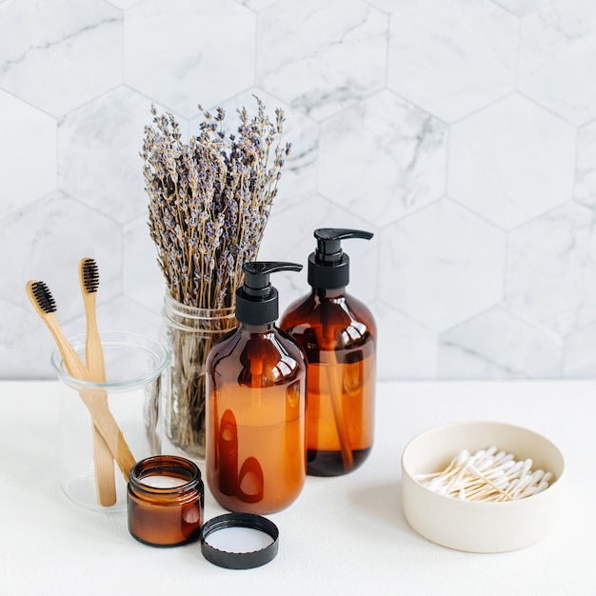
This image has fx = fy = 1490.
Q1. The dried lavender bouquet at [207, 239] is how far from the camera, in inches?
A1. ~44.0 inches.

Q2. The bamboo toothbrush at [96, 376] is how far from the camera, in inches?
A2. ~44.6 inches.

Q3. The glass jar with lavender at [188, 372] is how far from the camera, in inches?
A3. ~46.1 inches.

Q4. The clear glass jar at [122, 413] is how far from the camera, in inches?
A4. ~44.6 inches.

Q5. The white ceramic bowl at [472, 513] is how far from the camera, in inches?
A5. ~42.3 inches.

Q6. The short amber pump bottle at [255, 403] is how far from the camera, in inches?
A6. ~43.2 inches.

